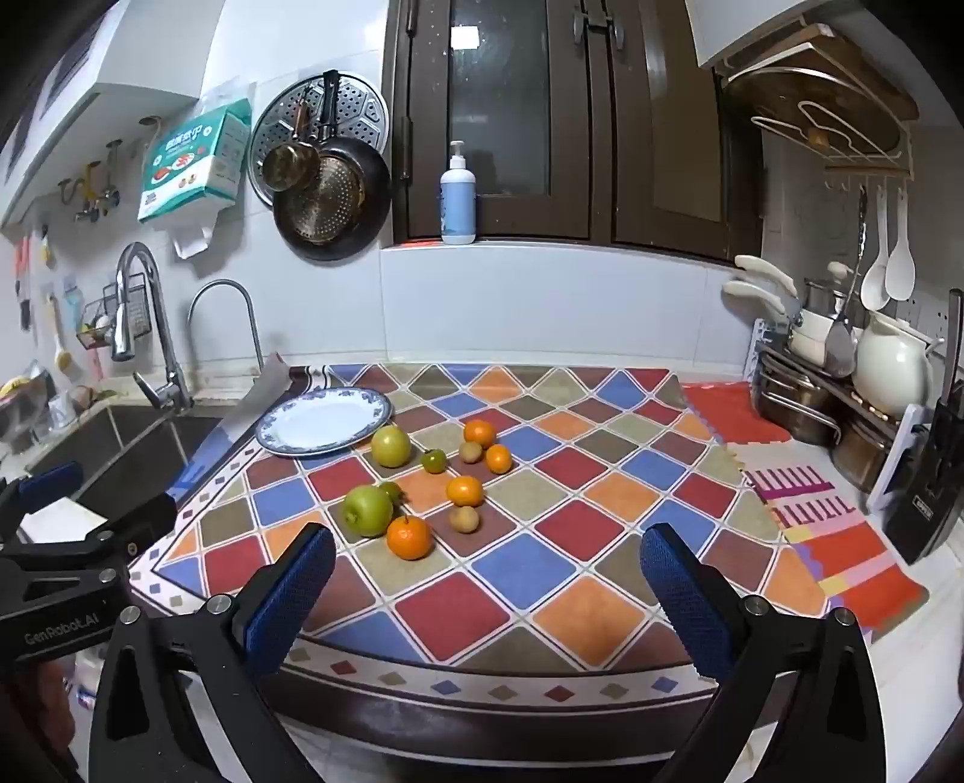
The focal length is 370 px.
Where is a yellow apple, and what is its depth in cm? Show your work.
Pixel: (390, 445)
Edge pixels: (381, 427), (401, 467)
Size in the image = sqrt((401 - 381)**2 + (467 - 427)**2) = 45 px
Physical size ~ 5.3 cm
Distance = focal length * physical size / size in the image = 370 * 5.3 / 45 = 43.6 cm
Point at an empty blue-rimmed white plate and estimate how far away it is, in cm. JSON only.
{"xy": [282, 443], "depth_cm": 47.0}
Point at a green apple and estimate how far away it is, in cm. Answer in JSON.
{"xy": [368, 511], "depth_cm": 31.9}
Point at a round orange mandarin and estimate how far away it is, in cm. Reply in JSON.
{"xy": [410, 536], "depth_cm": 30.3}
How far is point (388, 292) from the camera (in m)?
0.61
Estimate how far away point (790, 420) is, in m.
0.49
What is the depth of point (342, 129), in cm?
46.3
